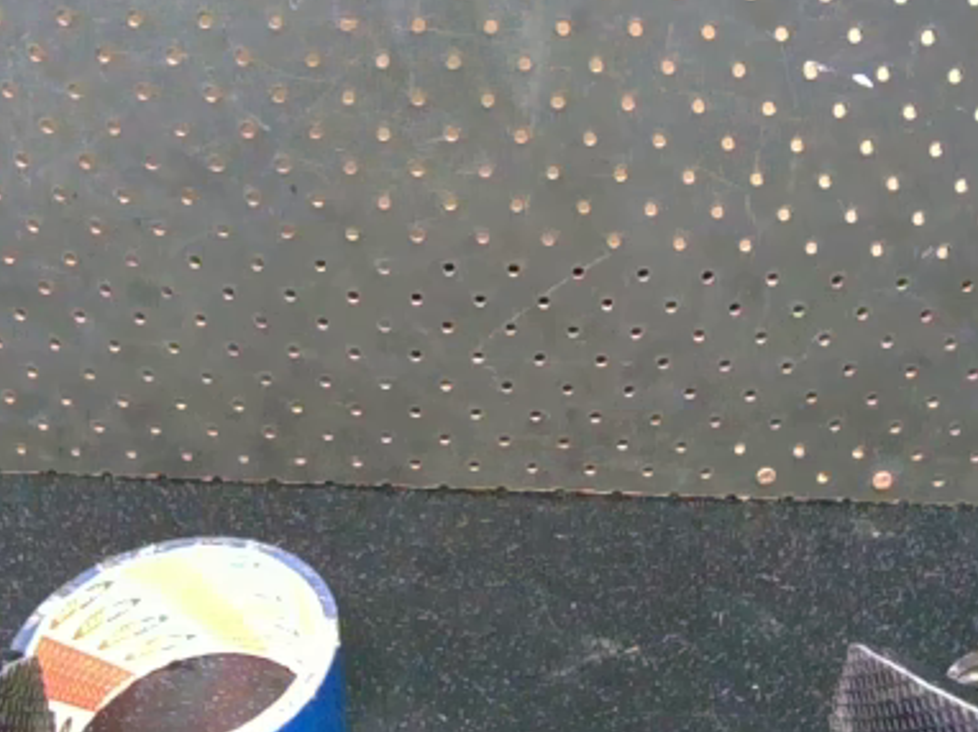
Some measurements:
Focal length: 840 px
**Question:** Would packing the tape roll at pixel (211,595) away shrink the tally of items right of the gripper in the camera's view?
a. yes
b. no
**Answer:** b

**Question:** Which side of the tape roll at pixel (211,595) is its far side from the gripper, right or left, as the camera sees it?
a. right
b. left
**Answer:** b

